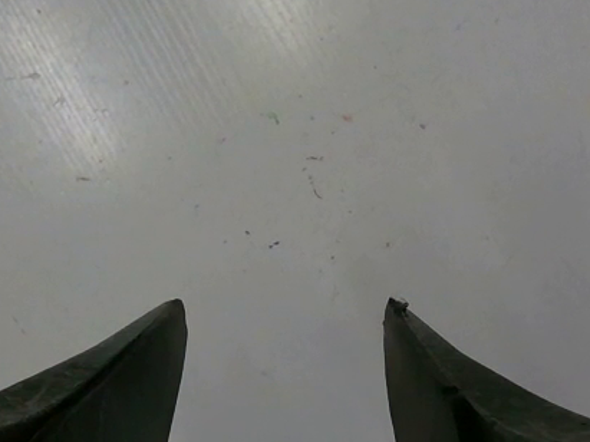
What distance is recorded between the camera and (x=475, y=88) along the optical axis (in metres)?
0.31

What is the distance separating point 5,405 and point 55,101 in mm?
252

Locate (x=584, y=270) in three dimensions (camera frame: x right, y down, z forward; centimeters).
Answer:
(16.7, 2.9, 32.0)

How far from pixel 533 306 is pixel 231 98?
0.21 meters

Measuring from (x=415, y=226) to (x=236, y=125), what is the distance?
113 mm

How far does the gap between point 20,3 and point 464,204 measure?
0.26 m

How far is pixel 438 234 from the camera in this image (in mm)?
315

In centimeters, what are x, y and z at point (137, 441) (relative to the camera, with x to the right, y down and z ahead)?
(-3.0, 4.2, 10.6)

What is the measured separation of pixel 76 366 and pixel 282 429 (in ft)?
0.82

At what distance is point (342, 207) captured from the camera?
1.025 ft

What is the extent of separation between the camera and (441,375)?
93 mm

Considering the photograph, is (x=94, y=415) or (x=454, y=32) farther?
(x=454, y=32)

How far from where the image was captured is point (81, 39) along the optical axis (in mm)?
298

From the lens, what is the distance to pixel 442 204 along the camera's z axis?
313 mm

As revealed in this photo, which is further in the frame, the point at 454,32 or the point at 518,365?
the point at 518,365

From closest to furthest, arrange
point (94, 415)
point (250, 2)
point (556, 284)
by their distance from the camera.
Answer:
1. point (94, 415)
2. point (250, 2)
3. point (556, 284)

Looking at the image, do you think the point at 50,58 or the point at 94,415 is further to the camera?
the point at 50,58

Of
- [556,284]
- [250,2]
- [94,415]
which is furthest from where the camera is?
[556,284]

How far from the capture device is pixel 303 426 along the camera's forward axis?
327 millimetres

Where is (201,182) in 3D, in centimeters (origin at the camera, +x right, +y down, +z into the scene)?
(-5.1, -2.0, 30.9)

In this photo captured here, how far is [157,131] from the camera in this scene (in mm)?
305

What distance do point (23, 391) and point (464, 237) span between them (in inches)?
10.53

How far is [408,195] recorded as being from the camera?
0.31 meters
